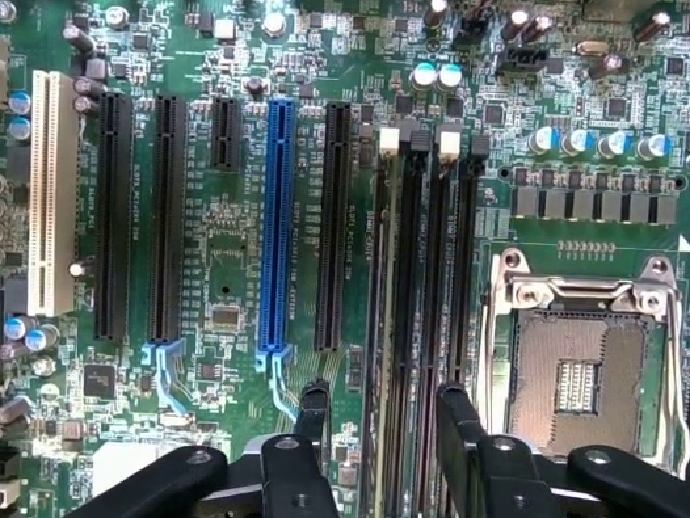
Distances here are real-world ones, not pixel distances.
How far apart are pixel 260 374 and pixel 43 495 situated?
98mm

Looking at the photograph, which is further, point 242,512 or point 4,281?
point 4,281

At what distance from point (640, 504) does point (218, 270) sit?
150 mm

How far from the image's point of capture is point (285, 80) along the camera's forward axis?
0.626 feet

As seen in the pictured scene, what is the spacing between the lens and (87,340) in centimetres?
19.6

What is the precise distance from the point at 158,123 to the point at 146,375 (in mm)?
94

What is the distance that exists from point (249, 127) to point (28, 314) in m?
0.103

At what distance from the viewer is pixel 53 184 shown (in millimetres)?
178

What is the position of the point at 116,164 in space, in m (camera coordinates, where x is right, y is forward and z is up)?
(-0.083, 0.186, 0.034)

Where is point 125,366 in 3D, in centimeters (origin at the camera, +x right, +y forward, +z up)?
(-8.4, 19.6, -4.1)

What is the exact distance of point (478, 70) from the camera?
0.191 m

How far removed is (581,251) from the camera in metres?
0.194

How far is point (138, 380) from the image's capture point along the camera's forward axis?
0.646 feet

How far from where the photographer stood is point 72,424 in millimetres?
195

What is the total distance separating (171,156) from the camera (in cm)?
18.3

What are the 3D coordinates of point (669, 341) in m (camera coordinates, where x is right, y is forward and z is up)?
(0.123, 0.195, -0.031)

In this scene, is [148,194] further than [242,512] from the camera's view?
Yes

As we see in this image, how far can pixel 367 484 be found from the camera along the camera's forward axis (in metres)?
0.197

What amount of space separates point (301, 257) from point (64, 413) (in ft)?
0.360

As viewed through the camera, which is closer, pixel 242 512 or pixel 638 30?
pixel 242 512

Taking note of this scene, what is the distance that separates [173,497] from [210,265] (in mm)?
115
